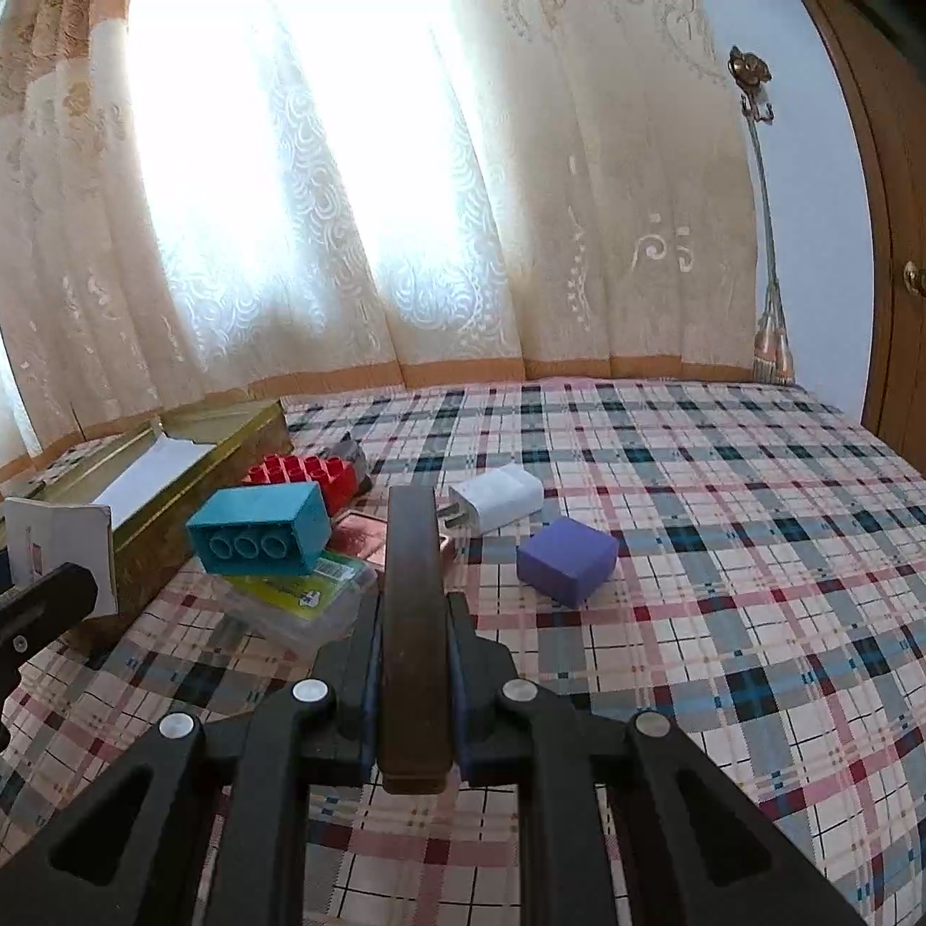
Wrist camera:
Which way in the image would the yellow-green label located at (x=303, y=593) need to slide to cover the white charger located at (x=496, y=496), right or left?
right
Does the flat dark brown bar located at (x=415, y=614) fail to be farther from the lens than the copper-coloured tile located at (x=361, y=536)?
yes
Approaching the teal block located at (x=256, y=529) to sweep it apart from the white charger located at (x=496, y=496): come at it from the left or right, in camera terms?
right
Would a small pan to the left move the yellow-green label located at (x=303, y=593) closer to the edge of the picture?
no
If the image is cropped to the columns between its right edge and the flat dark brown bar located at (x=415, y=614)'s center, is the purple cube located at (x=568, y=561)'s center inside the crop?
yes
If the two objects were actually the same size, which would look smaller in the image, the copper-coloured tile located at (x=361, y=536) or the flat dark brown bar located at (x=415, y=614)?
the copper-coloured tile
